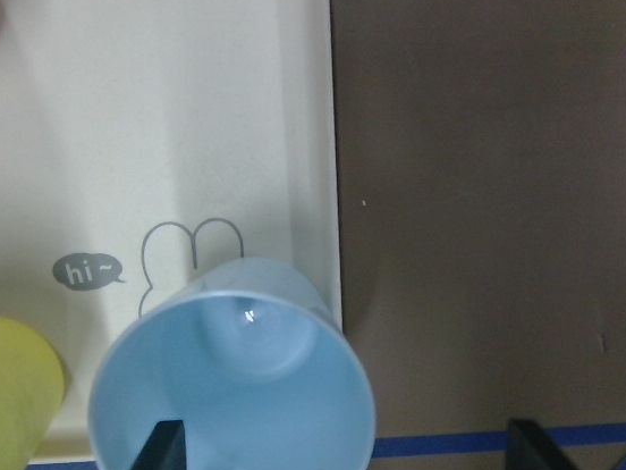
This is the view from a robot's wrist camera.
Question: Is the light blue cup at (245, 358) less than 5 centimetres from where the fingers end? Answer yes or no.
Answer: no

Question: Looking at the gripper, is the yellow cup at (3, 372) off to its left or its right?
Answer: left

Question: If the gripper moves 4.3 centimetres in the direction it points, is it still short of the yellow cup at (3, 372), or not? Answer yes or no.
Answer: no

